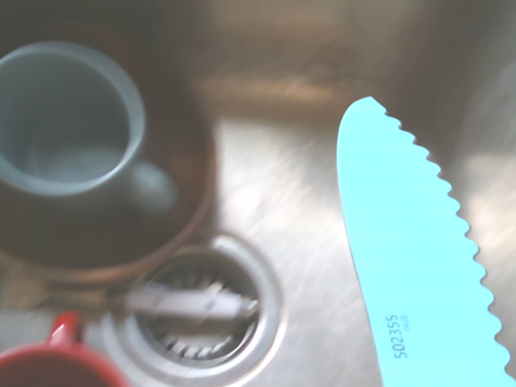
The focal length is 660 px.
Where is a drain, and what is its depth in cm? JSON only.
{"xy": [182, 359], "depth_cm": 41.8}
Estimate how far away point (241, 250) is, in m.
0.436
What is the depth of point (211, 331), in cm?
42.6
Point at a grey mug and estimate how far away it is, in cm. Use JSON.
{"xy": [54, 124], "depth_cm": 41.6}
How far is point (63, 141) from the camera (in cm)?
41.6
